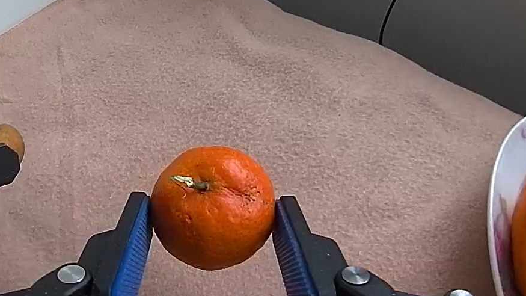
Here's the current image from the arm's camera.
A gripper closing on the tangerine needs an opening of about 4 centimetres.
